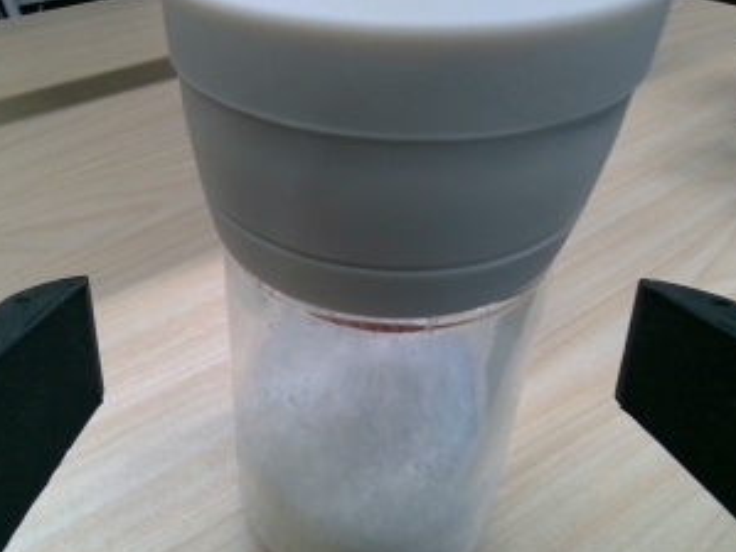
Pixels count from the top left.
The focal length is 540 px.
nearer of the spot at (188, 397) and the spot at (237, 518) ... spot at (237, 518)
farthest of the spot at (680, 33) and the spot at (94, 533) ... spot at (680, 33)
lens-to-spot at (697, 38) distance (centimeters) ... 43
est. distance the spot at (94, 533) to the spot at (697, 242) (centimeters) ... 25
